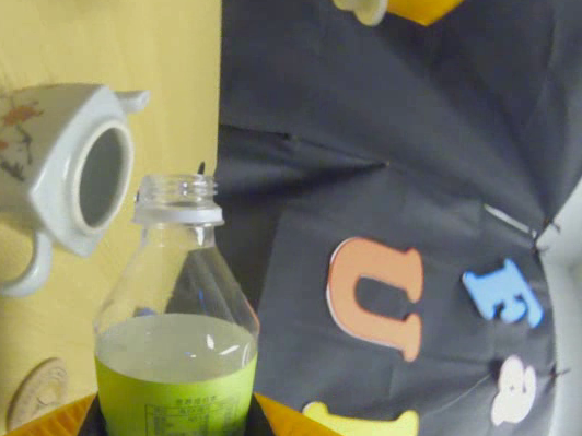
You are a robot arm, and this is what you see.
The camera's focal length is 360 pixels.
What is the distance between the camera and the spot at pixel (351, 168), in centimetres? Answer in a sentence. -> Along the camera's viewing axis, the spot at pixel (351, 168) is 116.7 centimetres out.
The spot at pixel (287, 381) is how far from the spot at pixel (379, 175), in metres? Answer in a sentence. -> A straight line from the spot at pixel (379, 175) to the spot at pixel (287, 381) would be 0.837 metres long.
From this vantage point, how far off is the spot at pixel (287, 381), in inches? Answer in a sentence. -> The distance between the lens and the spot at pixel (287, 381) is 25.7 inches.
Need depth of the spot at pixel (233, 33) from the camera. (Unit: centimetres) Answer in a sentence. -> The spot at pixel (233, 33) lies at roughly 90.9 centimetres from the camera.
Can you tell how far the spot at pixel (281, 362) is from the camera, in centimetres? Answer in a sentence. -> In this image, the depth of the spot at pixel (281, 362) is roughly 67.8 centimetres.
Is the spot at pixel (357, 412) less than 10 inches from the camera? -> no
